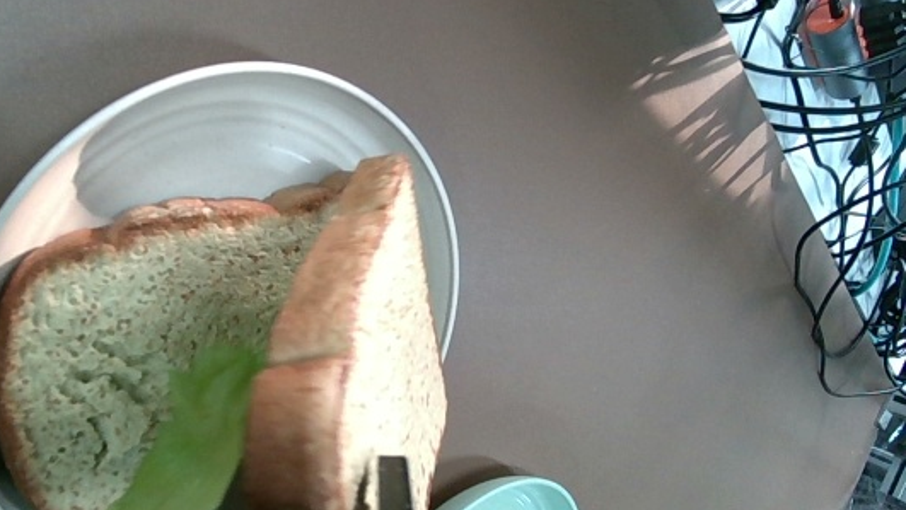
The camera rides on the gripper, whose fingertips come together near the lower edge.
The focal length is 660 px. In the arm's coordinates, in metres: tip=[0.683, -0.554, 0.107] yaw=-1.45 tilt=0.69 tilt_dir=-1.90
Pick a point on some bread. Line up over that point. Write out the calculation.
Bread: pixel (347, 394)
Where the gripper would land: (183, 351)
Error right in the picture: about -0.006 m (measured parallel to the ground, though from here the point appears right of the landing spot)
Error up in the picture: about 0.043 m (measured parallel to the ground, though from here the point appears below the landing spot)
Picture right, in the arm's axes = (cos(yaw), sin(yaw)) = (cos(-1.45), sin(-1.45)) = (0.121, -0.993)
Picture up, in the arm's axes = (-sin(yaw), cos(yaw)) = (0.993, 0.121)
Move = error right * picture right + error up * picture up = -0.006 * (0.121, -0.993) + 0.043 * (0.993, 0.121) = (0.042, 0.011) m
Target = tip + move = (0.683, -0.554) + (0.042, 0.011) = (0.725, -0.543) m
Length of the move = sqrt(0.042^2 + 0.011^2) = 0.043 m
Lined up to begin with (within 0.02 m)? 0.043 >= 0.02, so no
